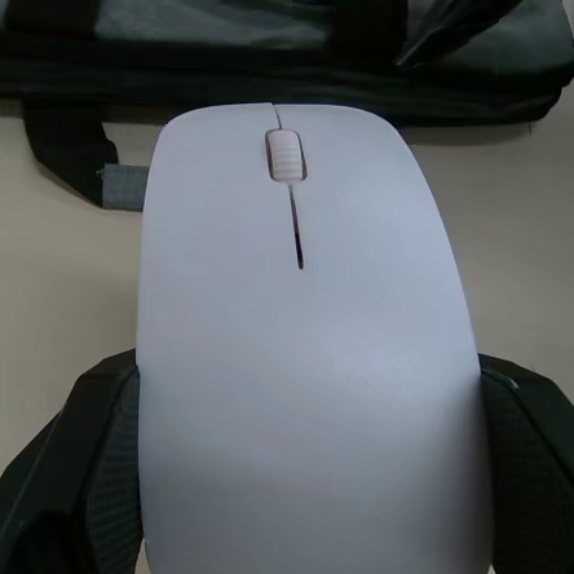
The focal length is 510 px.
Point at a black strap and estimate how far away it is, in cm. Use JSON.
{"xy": [71, 145], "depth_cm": 22.3}
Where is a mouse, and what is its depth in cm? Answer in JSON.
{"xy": [316, 466], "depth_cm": 7.6}
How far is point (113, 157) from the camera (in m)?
0.23
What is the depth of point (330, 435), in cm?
7.7
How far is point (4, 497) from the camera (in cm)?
6.3
